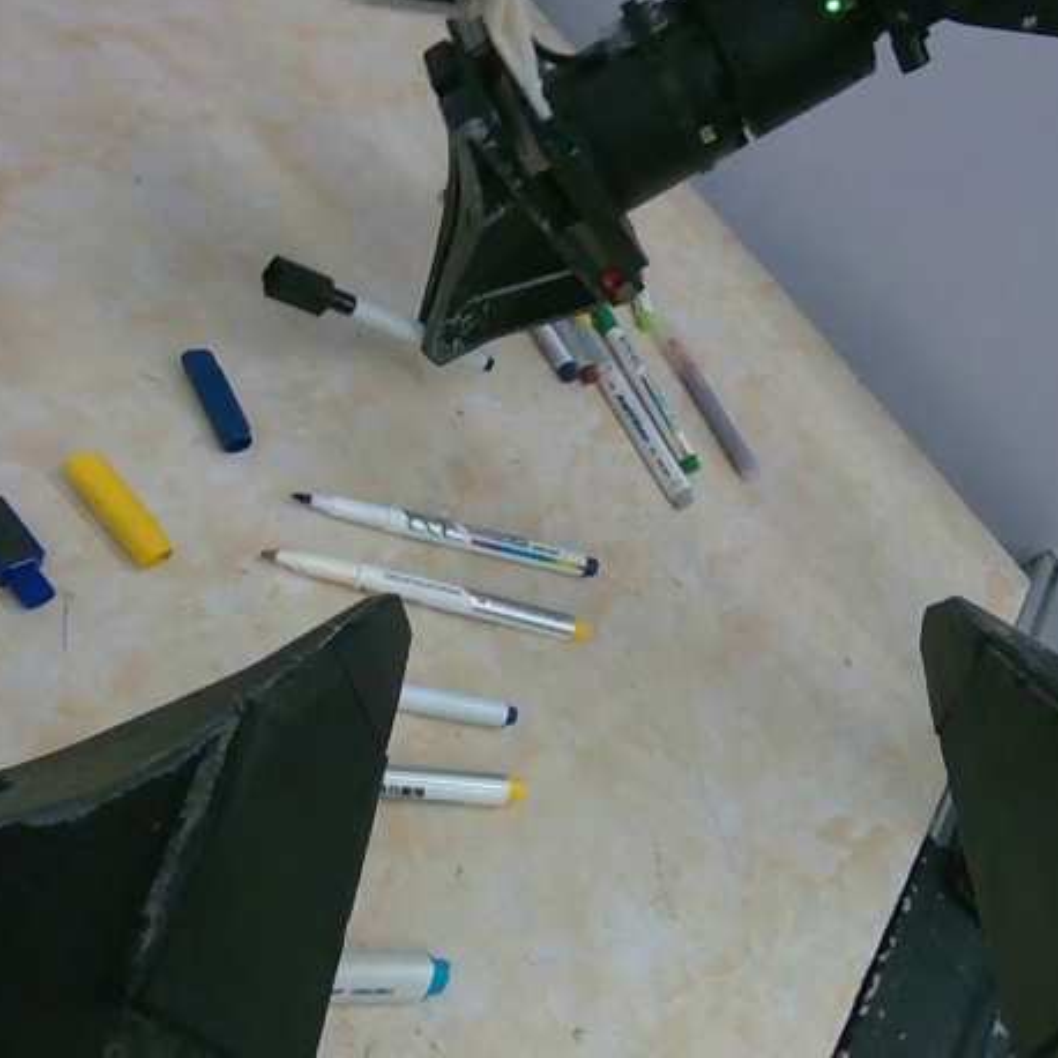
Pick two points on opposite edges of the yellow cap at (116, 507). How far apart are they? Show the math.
Actual span ~ 4.3 cm
Edge pixels: (74, 457), (161, 560)
Apparent span = sqrt((161 - 74)**2 + (560 - 457)**2) = 135 px
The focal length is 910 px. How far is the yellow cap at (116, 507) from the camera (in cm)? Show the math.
Distance from the camera = focal length * actual span / apparent span = 910 * 4.3 / 135 = 29.0 cm
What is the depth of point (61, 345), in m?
0.316
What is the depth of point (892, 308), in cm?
76.5
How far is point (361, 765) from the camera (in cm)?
12.8
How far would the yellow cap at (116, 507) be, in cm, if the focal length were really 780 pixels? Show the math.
Distance from the camera = focal length * actual span / apparent span = 780 * 4.3 / 135 = 24.8 cm
